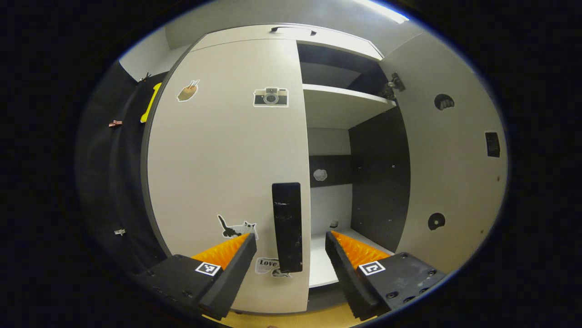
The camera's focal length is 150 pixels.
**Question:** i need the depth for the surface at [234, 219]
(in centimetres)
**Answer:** Approx. 16.6 centimetres

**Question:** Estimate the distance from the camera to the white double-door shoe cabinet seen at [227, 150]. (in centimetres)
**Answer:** Approx. 17.1 centimetres

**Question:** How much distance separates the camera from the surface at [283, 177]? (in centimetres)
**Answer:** Approx. 18.0 centimetres

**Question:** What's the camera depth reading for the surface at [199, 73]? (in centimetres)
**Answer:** Approx. 16.7 centimetres

